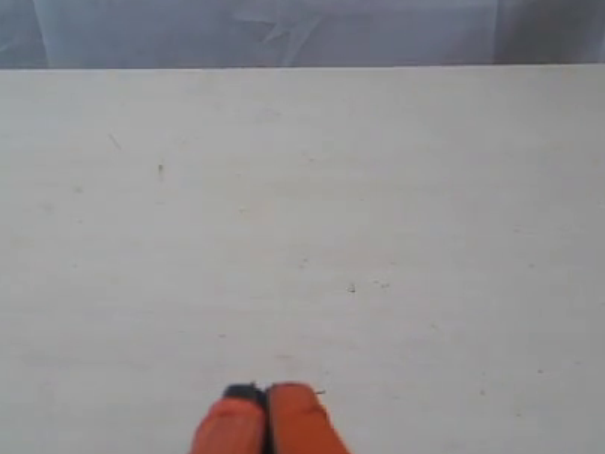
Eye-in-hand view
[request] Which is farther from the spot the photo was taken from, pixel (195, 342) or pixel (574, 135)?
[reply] pixel (574, 135)
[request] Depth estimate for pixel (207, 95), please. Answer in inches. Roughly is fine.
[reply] 25
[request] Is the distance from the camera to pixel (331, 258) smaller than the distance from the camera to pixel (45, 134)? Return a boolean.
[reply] true
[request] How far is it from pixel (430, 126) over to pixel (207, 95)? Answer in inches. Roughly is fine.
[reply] 7
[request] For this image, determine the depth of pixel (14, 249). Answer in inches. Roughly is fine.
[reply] 17
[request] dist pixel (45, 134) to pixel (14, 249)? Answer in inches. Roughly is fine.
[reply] 6
